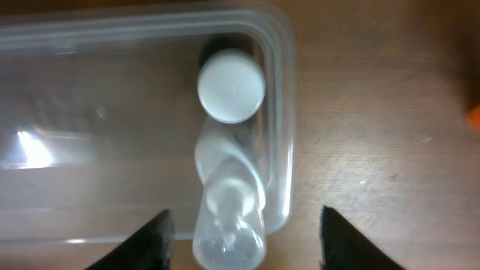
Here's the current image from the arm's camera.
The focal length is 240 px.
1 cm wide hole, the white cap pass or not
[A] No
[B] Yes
A
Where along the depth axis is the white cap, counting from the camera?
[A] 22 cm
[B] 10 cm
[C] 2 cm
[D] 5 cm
B
